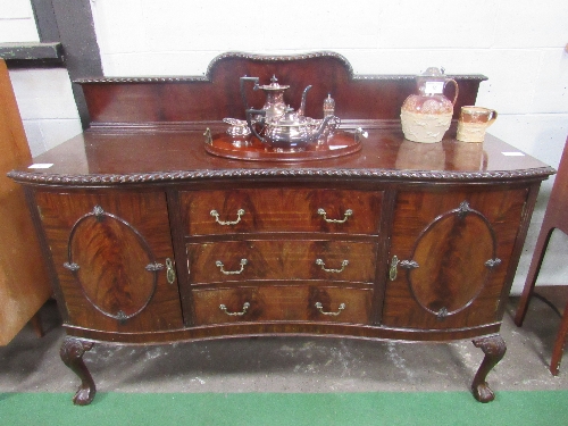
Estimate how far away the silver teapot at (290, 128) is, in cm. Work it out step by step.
Edges: (246, 119), (337, 119)
True size ≈ 28.8 cm
Size in the image = 337 - 246 = 91 px
Focal length ≈ 400 px
Distance from the camera = focal length * true size / size in the image = 400 * 28.8 / 91 = 126.6 cm
